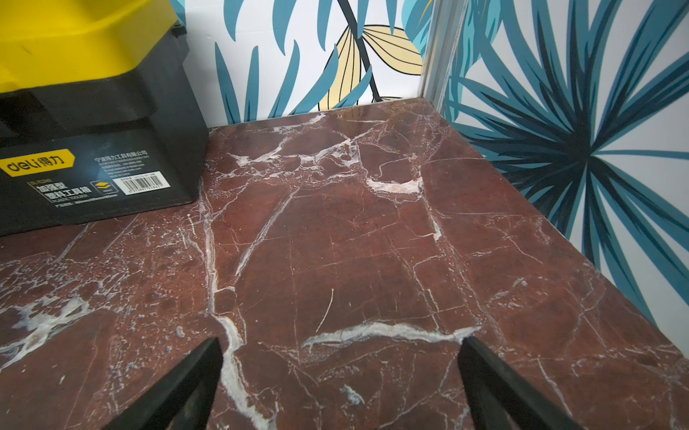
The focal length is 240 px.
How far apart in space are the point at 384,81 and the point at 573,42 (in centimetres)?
25.7

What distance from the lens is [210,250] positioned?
0.232 metres

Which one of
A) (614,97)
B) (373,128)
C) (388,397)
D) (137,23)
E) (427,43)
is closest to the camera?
(388,397)

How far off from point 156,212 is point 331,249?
19.9cm

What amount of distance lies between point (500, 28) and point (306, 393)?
425 mm

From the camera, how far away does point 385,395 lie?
6.15 inches

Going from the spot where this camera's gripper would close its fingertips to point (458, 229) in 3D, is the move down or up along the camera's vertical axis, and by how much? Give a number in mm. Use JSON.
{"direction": "up", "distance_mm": 34}

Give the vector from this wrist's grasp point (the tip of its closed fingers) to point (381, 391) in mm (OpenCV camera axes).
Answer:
(28, 59, 62)

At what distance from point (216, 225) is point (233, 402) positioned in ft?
0.495

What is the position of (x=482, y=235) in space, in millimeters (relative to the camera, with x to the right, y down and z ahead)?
(140, 22, 234)

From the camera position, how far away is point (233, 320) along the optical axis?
18.9 cm

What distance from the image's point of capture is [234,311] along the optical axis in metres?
0.194

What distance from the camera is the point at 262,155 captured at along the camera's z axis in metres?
0.326

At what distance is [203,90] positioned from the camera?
1.248 feet

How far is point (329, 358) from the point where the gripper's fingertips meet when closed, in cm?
8.8

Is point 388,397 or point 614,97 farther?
point 614,97

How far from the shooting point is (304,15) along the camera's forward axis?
349 millimetres

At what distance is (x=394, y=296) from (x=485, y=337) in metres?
0.068

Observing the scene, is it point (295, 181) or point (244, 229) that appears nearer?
point (244, 229)

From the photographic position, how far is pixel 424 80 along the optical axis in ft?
1.428

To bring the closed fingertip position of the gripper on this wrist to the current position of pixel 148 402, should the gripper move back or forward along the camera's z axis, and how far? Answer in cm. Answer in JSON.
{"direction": "back", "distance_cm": 3.0}

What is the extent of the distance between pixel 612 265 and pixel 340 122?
0.351 metres

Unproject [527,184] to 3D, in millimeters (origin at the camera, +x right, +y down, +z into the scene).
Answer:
(242, -33, 309)

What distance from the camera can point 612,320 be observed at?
0.181 m

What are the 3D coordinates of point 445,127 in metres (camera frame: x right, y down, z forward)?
(0.159, -0.117, 0.360)

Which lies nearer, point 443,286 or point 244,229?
point 443,286

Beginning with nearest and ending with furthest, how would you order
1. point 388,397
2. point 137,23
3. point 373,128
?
point 388,397 → point 137,23 → point 373,128
